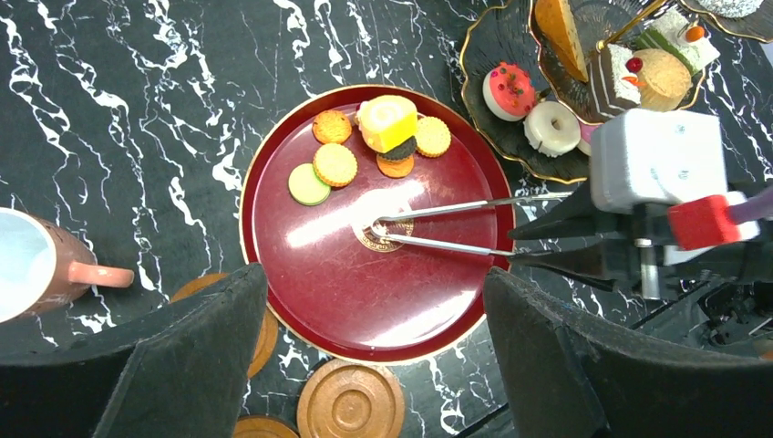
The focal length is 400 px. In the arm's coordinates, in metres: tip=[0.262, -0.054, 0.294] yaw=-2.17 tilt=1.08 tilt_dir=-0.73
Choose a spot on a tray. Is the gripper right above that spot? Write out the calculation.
Tray: pixel (379, 300)
Going straight down, the gripper lands at: (312, 285)
Offset right in the image ≈ 0.073 m
Offset up in the image ≈ -0.014 m
Image right, in the arm's axes = (cos(yaw), sin(yaw)) = (cos(-2.17), sin(-2.17)) = (-0.564, -0.826)
Image up, in the arm's axes = (-sin(yaw), cos(yaw)) = (0.826, -0.564)
Move = offset right · image right + offset up · image up = 0.073 · (-0.564, -0.826) + (-0.014) · (0.826, -0.564) = (-0.053, -0.052) m
New position = tip + move = (0.262, -0.054) + (-0.053, -0.052) = (0.209, -0.106) m
Distance to move = √((-0.053)² + (-0.052)²) = 0.074 m
Lined up (within 0.02 m)? 0.074 ≥ 0.02, so no
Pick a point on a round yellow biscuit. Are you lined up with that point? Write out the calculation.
Round yellow biscuit: pixel (334, 157)
Going straight down, the gripper lands at: (312, 285)
Offset right in the image ≈ 0.017 m
Offset up in the image ≈ 0.136 m
Image right, in the arm's axes = (cos(yaw), sin(yaw)) = (cos(-2.17), sin(-2.17)) = (-0.564, -0.826)
Image up, in the arm's axes = (-sin(yaw), cos(yaw)) = (0.826, -0.564)
Move = offset right · image right + offset up · image up = 0.017 · (-0.564, -0.826) + 0.136 · (0.826, -0.564) = (0.103, -0.091) m
New position = tip + move = (0.262, -0.054) + (0.103, -0.091) = (0.365, -0.145) m
Distance to move = √(0.103² + (-0.091)²) = 0.137 m
Lined up (within 0.02 m)? 0.137 ≥ 0.02, so no
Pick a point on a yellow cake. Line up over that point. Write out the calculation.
Yellow cake: pixel (387, 114)
Going straight down, the gripper lands at: (312, 285)
Offset right in the image ≈ 0.068 m
Offset up in the image ≈ 0.177 m
Image right, in the arm's axes = (cos(yaw), sin(yaw)) = (cos(-2.17), sin(-2.17)) = (-0.564, -0.826)
Image up, in the arm's axes = (-sin(yaw), cos(yaw)) = (0.826, -0.564)
Move = offset right · image right + offset up · image up = 0.068 · (-0.564, -0.826) + 0.177 · (0.826, -0.564) = (0.108, -0.156) m
New position = tip + move = (0.262, -0.054) + (0.108, -0.156) = (0.370, -0.210) m
Distance to move = √(0.108² + (-0.156)²) = 0.190 m
Lined up before moving (within 0.02 m)? 0.190 ≥ 0.02, so no
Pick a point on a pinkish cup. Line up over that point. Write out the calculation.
Pinkish cup: pixel (49, 268)
Going straight down, the gripper lands at: (312, 285)
Offset right in the image ≈ -0.194 m
Offset up in the image ≈ 0.008 m
Image right, in the arm's axes = (cos(yaw), sin(yaw)) = (cos(-2.17), sin(-2.17)) = (-0.564, -0.826)
Image up, in the arm's axes = (-sin(yaw), cos(yaw)) = (0.826, -0.564)
Move = offset right · image right + offset up · image up = -0.194 · (-0.564, -0.826) + 0.008 · (0.826, -0.564) = (0.116, 0.156) m
New position = tip + move = (0.262, -0.054) + (0.116, 0.156) = (0.378, 0.102) m
Distance to move = √(0.116² + 0.156²) = 0.194 m
Lined up before moving (within 0.02 m)? 0.194 ≥ 0.02, so no
